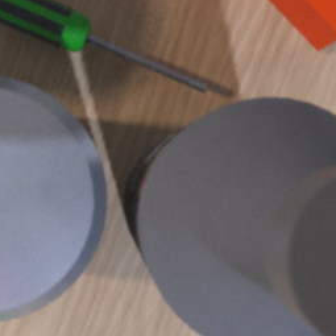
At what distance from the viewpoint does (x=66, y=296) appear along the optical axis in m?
0.272

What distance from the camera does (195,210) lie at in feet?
0.413

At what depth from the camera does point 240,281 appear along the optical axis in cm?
11.6

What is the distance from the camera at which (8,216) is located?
0.162 m

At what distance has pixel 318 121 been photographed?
5.36 inches

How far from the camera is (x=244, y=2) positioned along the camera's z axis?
0.284m

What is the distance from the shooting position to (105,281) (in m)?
0.274

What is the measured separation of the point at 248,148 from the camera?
12.5 centimetres
